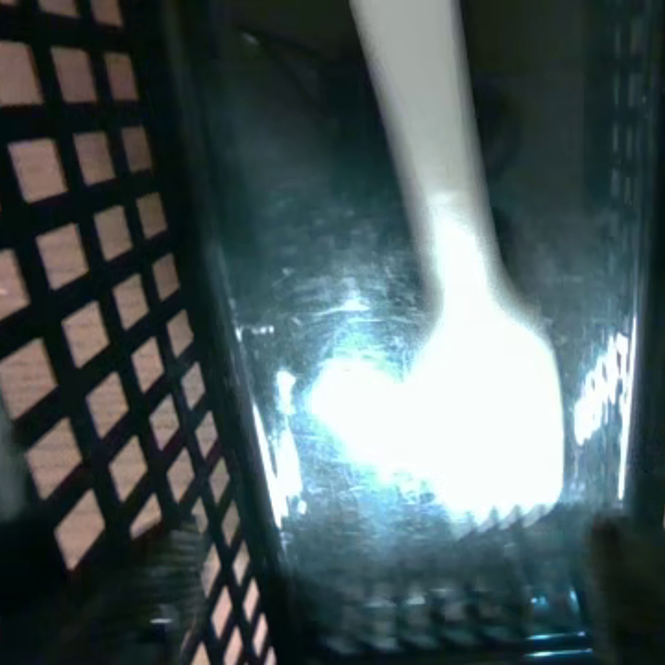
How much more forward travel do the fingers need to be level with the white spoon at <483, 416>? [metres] 0.058 m more.
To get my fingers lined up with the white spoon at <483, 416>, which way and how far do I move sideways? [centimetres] Roughly 2.4 cm to the right.
